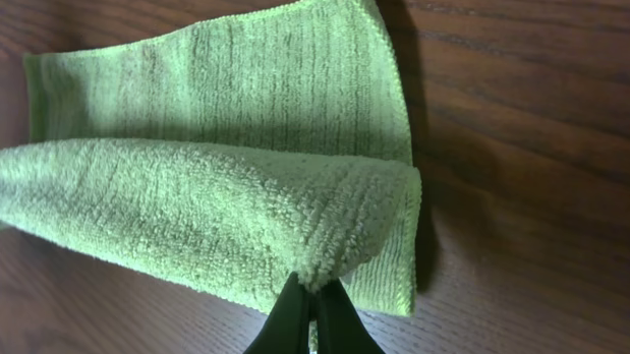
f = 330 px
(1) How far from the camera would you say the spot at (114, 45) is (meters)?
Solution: 0.233 meters from the camera.
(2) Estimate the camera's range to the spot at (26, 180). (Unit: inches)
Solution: 7.7 inches, roughly.
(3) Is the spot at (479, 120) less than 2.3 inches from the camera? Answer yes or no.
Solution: no
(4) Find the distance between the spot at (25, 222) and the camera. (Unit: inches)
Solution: It's roughly 7.6 inches from the lens.
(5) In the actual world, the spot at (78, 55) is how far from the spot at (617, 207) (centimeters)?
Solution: Estimated: 33.0 centimeters.
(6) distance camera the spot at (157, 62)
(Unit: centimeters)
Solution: Somewhere near 21.0 centimeters.
